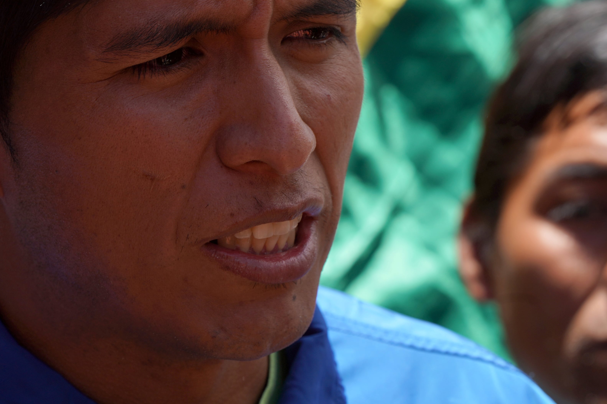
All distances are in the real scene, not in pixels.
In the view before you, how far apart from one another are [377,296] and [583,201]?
989 mm

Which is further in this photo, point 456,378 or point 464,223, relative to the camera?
point 464,223

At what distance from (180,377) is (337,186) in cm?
37

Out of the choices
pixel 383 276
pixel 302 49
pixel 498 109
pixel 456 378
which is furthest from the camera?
pixel 383 276

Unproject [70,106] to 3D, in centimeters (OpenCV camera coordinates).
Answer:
(-31, -13, 114)

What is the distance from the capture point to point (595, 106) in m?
2.36

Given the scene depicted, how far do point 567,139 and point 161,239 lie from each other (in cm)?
152

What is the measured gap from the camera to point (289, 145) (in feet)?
3.68

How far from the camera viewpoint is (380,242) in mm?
3223

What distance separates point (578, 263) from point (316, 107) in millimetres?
1247

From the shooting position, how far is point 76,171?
45.6 inches

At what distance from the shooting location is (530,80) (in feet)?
8.42

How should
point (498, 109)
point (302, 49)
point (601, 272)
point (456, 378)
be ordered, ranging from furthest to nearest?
point (498, 109) > point (601, 272) > point (456, 378) > point (302, 49)

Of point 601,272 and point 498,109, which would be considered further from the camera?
point 498,109

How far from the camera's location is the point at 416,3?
3.26 m

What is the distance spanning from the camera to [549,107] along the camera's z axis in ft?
8.13

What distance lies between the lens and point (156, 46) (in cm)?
111

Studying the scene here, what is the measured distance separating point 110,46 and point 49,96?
0.12 metres

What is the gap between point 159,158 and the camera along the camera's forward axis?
113 cm

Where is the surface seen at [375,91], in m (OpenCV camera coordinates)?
(0.27, -0.41, 3.28)

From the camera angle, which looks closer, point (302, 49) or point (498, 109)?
point (302, 49)

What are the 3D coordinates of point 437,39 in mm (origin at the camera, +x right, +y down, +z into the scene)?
(489, -595, 3252)

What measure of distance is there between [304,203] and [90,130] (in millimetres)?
301
